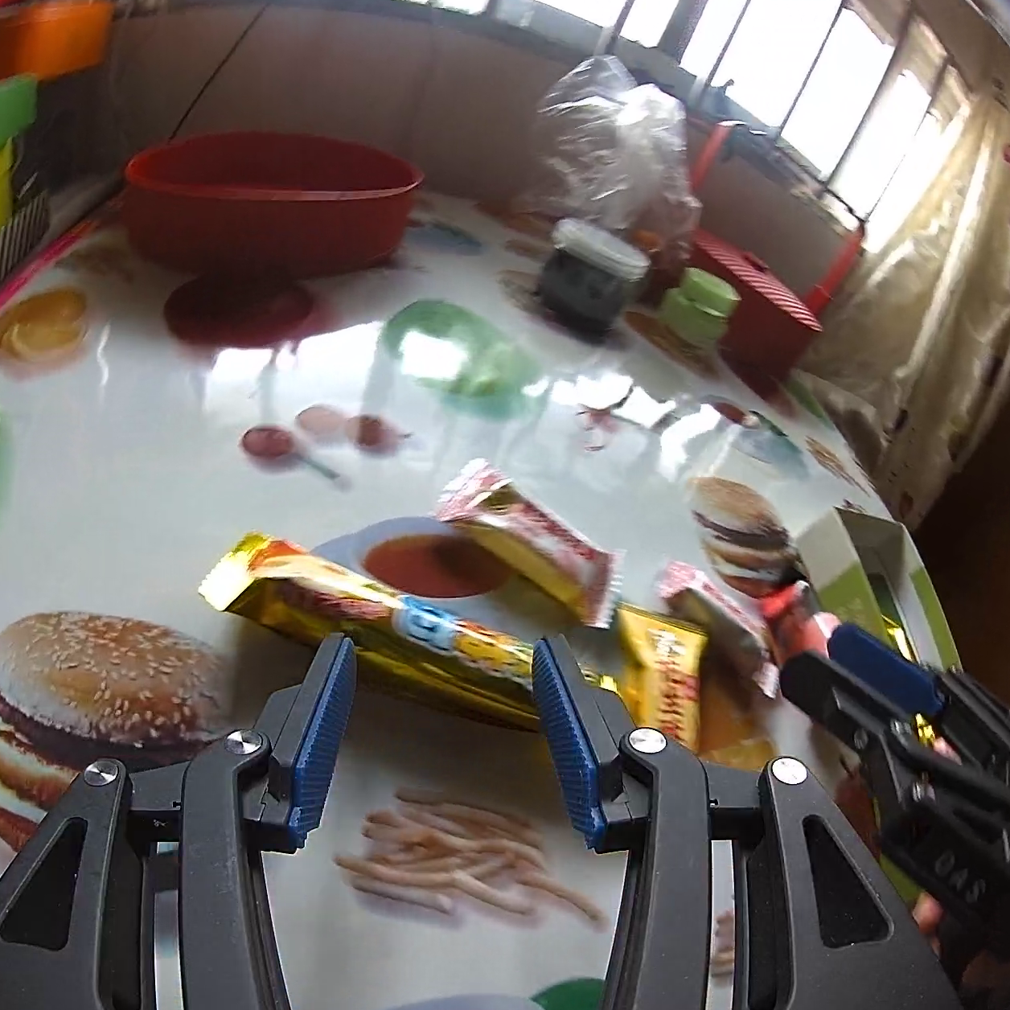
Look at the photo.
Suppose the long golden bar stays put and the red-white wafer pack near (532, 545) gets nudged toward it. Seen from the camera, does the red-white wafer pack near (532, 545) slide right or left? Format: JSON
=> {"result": "left"}
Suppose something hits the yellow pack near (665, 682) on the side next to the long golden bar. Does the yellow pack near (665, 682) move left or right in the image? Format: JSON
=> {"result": "right"}
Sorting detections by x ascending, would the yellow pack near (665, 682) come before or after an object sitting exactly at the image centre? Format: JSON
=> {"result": "after"}
